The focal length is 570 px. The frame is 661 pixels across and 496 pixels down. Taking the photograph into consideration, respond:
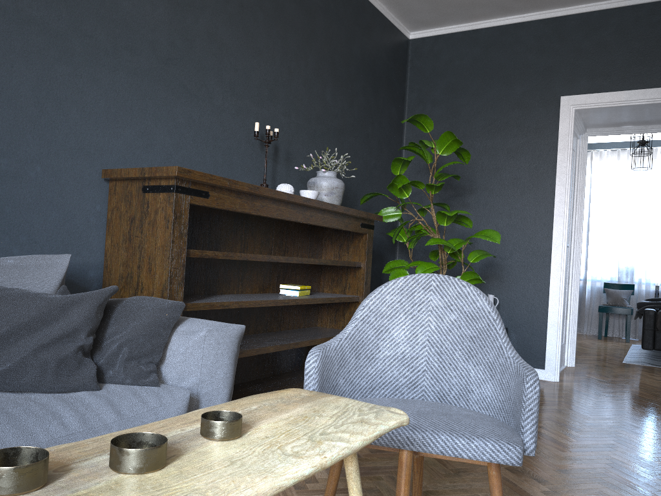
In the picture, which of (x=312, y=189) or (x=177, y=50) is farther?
(x=312, y=189)

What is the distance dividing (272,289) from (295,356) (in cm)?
56

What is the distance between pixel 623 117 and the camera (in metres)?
4.90

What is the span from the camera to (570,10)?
4.61m

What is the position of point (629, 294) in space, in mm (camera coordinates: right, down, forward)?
(4260, 537, 8167)

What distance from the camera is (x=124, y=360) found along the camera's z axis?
174 cm

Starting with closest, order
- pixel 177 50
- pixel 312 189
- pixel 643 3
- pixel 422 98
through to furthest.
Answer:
pixel 177 50
pixel 312 189
pixel 643 3
pixel 422 98

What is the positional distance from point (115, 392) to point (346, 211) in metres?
2.06

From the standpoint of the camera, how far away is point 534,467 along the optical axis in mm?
2463

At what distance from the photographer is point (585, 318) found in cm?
864

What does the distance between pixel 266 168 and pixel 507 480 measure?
204 cm

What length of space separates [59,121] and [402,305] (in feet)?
5.19

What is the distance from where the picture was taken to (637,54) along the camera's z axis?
4.36 metres

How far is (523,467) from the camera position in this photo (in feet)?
8.08

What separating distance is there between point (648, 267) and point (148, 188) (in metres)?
7.90

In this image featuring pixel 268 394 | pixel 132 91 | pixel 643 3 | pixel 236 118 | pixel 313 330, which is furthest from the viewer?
pixel 643 3

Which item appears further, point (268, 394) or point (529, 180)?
point (529, 180)

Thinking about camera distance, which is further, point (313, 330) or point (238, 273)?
point (313, 330)

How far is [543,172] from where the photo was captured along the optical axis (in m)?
4.67

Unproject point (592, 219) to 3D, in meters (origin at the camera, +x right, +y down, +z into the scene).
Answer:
(3.95, -0.56, 8.65)

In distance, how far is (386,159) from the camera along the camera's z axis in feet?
16.4

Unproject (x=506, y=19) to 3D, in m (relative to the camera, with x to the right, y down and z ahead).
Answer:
(1.49, -2.02, 4.86)

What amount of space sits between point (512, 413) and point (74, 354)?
123cm
